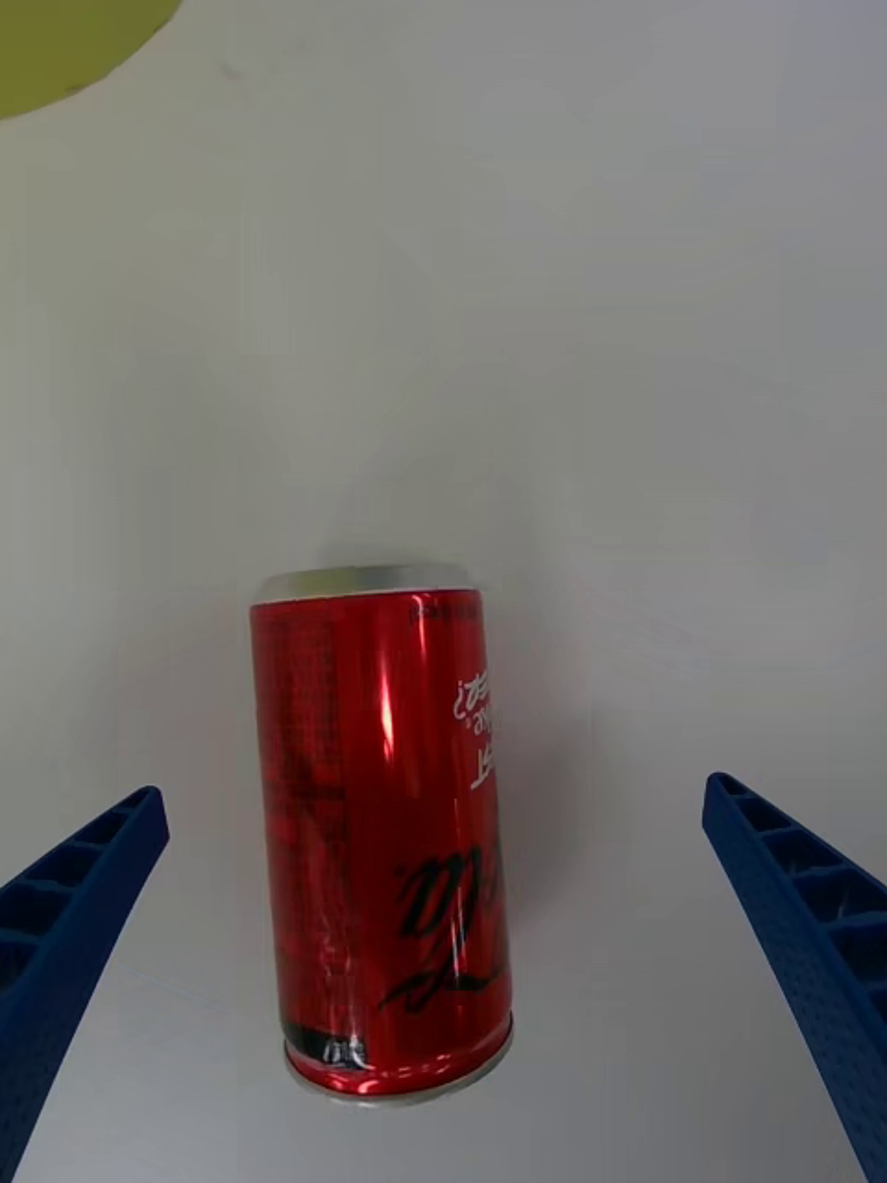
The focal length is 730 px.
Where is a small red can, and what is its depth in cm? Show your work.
Location: (377, 830)
Edges: (363, 566), (402, 1097)
Size in the image = sqrt((402 - 363)^2 + (1097 - 566)^2) = 532 px
Actual size: about 10.4 cm
Distance from the camera = focal length * actual size / size in the image = 730 * 10.4 / 532 = 14.3 cm
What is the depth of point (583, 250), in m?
0.192
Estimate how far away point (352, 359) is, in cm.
19.3
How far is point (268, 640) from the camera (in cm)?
15.1
